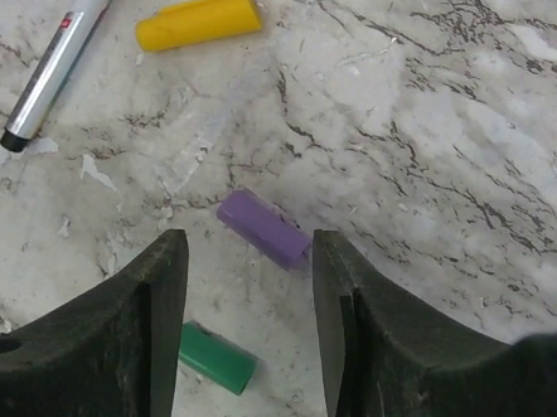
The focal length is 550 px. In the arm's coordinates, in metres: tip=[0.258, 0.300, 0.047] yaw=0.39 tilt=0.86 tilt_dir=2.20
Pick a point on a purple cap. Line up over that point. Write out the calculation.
Purple cap: pixel (247, 214)
Spot straight below the gripper: (276, 227)
Gap right in the image ≈ -0.010 m
Gap up in the image ≈ 0.004 m
Image right, in the arm's axes = (cos(yaw), sin(yaw)) = (cos(0.39), sin(0.39)) = (0.925, 0.380)
Image up, in the arm's axes = (-sin(yaw), cos(yaw)) = (-0.380, 0.925)
Move = gap right × image right + gap up × image up = -0.010 × (0.925, 0.380) + 0.004 × (-0.380, 0.925) = (-0.011, 0.000) m
New position = tip + move = (0.258, 0.300) + (-0.011, 0.000) = (0.247, 0.300) m
Distance to move = √((-0.011)² + 0.000²) = 0.011 m
Already lined up (within 0.02 m)? 0.011 < 0.02, so yes
